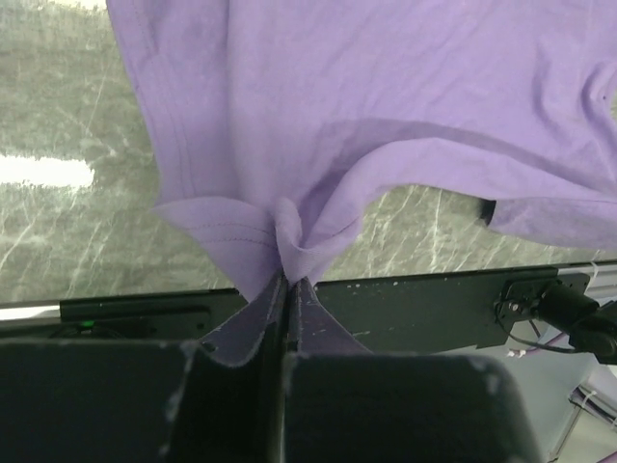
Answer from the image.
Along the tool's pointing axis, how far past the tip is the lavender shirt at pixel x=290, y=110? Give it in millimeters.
190 mm or so.
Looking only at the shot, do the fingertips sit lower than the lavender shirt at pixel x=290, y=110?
Yes.
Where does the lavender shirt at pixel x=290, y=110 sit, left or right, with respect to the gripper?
Left, that's it.
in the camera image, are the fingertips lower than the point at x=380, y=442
No.
